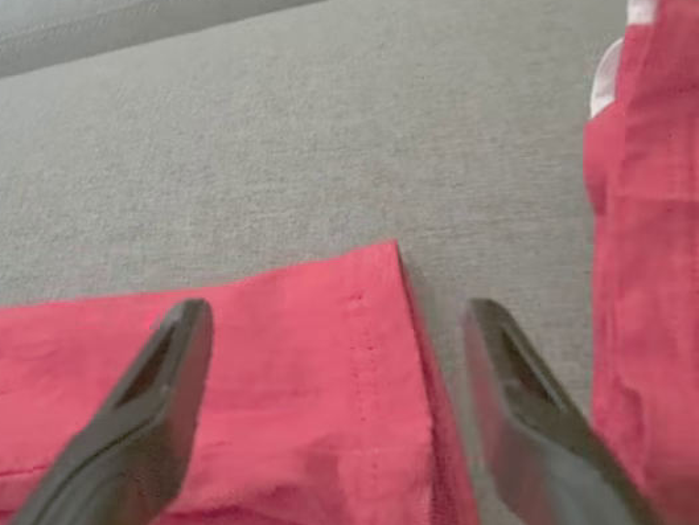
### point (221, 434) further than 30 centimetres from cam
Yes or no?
no

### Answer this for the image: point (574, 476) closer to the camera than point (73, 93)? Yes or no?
yes

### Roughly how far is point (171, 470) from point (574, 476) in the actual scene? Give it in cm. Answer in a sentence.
Measured in 3D, the distance from point (171, 470) to point (574, 476) is 5.0 centimetres.

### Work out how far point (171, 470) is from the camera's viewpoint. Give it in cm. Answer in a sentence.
From the lens, point (171, 470) is about 8.5 centimetres away.

